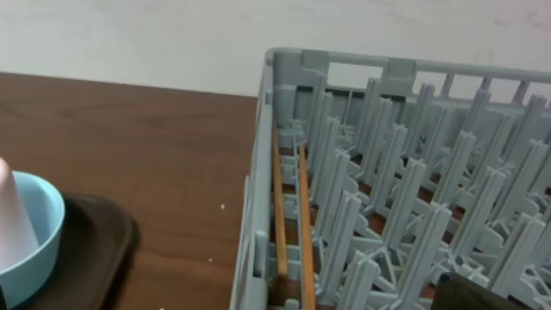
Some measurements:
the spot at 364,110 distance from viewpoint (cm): 51.7
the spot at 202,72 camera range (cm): 60.1
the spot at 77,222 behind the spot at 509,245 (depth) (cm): 4.5
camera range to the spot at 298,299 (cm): 30.1
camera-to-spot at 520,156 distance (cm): 49.5
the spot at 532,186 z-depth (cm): 46.1
